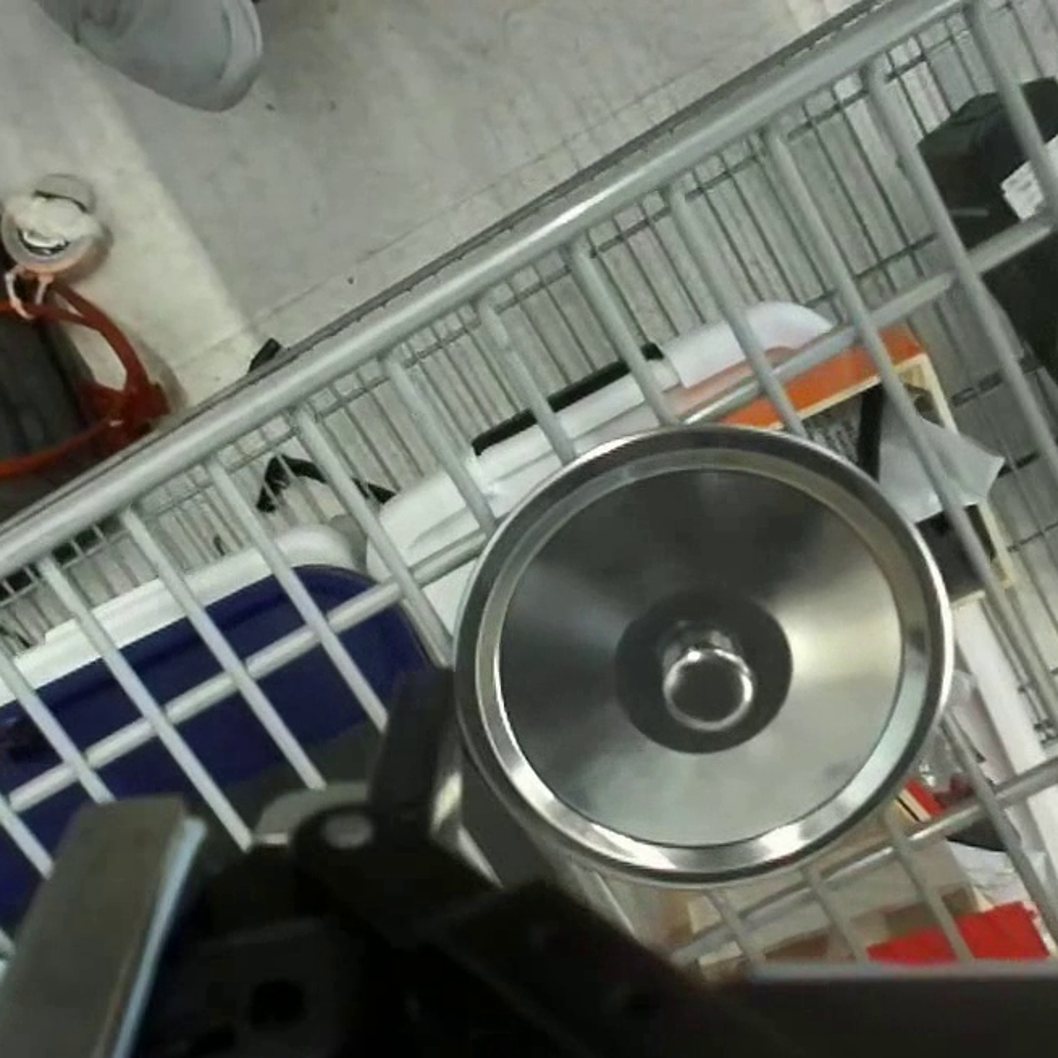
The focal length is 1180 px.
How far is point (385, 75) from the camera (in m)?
0.881
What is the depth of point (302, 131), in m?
0.891
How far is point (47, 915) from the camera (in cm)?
10.4
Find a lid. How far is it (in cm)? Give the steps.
Pixel: (705, 640)
Edge pixels: (560, 474), (838, 834)
Size in pixels = √((838 − 560)² + (834 − 474)²) = 455 px
Actual size ≈ 9.4 cm
Depth = focal length × actual size ÷ size in pixels = 1180 × 9.4 ÷ 455 = 24.4 cm
